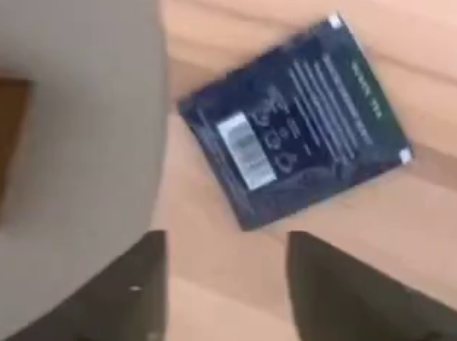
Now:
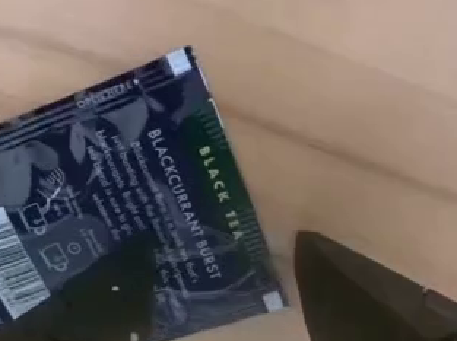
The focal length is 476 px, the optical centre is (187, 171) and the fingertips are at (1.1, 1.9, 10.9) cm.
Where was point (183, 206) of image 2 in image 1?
[345, 100]
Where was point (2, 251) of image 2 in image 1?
[243, 138]
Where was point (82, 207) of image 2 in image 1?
[288, 107]
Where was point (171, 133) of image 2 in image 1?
[335, 59]
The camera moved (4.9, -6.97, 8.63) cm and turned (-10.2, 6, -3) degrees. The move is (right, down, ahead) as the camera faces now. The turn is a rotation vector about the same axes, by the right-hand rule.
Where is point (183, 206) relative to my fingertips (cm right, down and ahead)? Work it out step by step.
Match in image 1: (345, 100)
Lens distortion: small
With the camera's turn undone = (345, 100) rotated by (10.2, -6, 3) degrees = (302, 21)
Parallax in y = 21 − 206 = -185 px
Pixels from centre = 21 − 171 = -150 px
Depth = (focal length × move down − pixels from centre × move ahead) ÷ parallax = (476 × (-6.97) − (-150) × 8.63) ÷ (-185) = (-3317.72 − (-1294.5)) ÷ (-185) = -2023.22 ÷ (-185) = 10.9 cm
Right of the camera = (x − centre x) × depth ÷ focal length = (183 − 187) × 10.9 ÷ 476 = -0.1 cm
Down from the camera = (y − centre y) × depth ÷ focal length = (206 − 171) × 10.9 ÷ 476 = 0.8 cm
From the fingertips = (right, down, depth) − fingertips = (-0.1, 0.8, 10.9) − (1.1, 1.9, 10.9) = (-1.2, -1.1, 0.0) cm
Would the fingertips close on that exact spot? yes
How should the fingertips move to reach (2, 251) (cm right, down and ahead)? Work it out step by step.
Match in image 1: (243, 138)
Lens distortion: small
With the camera's turn undone = (243, 138) rotated by (10.2, -6, 3) degrees = (198, 53)
Parallax in y = 53 − 251 = -198 px
Pixels from centre = 53 − 171 = -118 px
Depth = (focal length × move down − pixels from centre × move ahead) ÷ parallax = (476 × (-6.97) − (-118) × 8.63) ÷ (-198) = (-3317.72 − (-1018.34)) ÷ (-198) = -2299.38 ÷ (-198) = 11.6 cm
Right of the camera = (x − centre x) × depth ÷ focal length = (2 − 187) × 11.6 ÷ 476 = -4.5 cm
Down from the camera = (y − centre y) × depth ÷ focal length = (251 − 171) × 11.6 ÷ 476 = 1.9 cm
From the fingertips = (right, down, depth) − fingertips = (-4.5, 1.9, 11.6) − (1.1, 1.9, 10.9) = (-5.6, 0.0, 0.7) cm
Would the fingertips close on that exact spot? no
